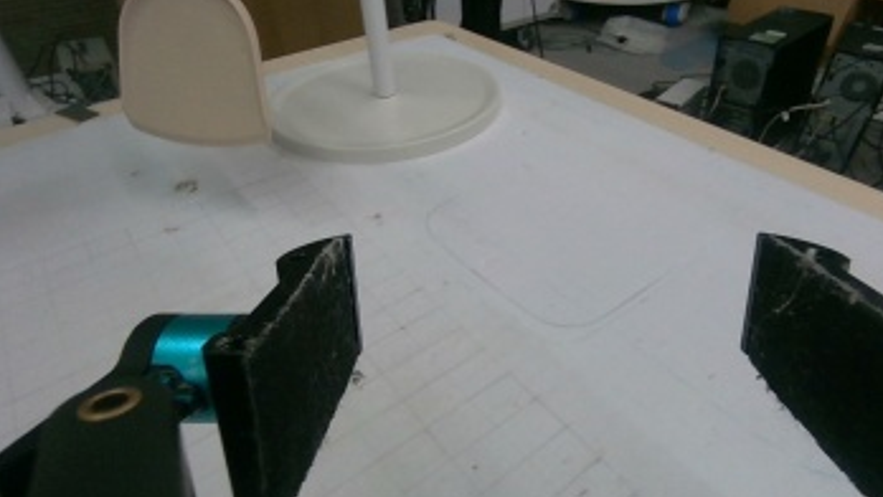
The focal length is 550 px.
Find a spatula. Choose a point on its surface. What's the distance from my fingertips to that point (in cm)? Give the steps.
Where the fingertips would meet: at (538, 279), depth ≈ 11.2 cm
Spatula: at (194, 97), depth ≈ 32.5 cm
Forward = object depth - fingertip depth = 32.5 - 11.2 = 21.3 cm
Right of the fingertips ≈ -18.7 cm
Down from the fingertips ≈ -9.6 cm
Total distance = √(forward² + right² + down²) = √(21.3² + (-18.7)² + (-9.6)²) = 29.9 cm
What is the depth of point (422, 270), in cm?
32.6
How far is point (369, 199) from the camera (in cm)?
38.8
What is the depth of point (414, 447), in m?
0.23
